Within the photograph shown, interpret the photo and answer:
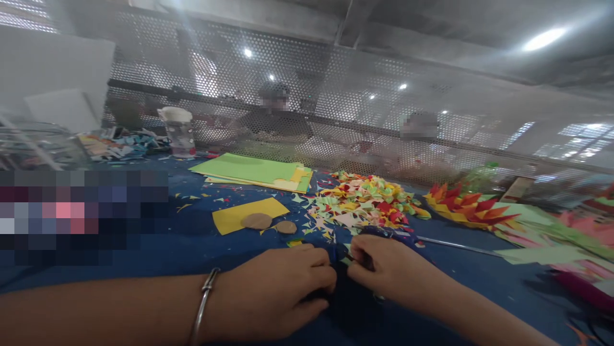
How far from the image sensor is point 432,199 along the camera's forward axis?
0.505 meters

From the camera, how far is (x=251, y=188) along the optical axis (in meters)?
0.418

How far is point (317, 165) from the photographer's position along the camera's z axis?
68.6 cm

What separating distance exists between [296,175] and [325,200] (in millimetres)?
181

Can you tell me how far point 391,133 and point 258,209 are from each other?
155.7 cm

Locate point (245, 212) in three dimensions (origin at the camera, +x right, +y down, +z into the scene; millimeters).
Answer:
(-127, 108, 317)

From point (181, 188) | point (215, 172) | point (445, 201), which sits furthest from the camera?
point (445, 201)

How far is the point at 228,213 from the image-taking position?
1.009ft

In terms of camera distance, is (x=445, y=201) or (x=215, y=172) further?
(x=445, y=201)

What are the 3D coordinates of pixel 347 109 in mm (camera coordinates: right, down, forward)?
(380, -769, 1359)

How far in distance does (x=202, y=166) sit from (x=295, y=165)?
0.315 metres

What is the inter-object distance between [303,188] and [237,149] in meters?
0.421

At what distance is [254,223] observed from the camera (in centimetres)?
29.1

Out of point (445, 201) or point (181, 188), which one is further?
point (445, 201)

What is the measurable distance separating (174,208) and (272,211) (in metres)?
0.192

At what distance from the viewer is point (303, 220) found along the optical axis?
0.327 metres

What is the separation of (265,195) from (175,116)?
16.89 inches

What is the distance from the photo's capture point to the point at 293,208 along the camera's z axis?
1.189 feet

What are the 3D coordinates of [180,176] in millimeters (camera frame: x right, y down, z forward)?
(-339, 9, 407)

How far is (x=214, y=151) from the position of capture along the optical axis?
2.108 ft

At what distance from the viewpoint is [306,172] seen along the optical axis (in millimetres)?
573

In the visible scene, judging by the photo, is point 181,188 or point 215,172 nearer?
point 181,188

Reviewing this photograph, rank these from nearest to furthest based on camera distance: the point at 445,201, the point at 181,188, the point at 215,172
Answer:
the point at 181,188 → the point at 215,172 → the point at 445,201
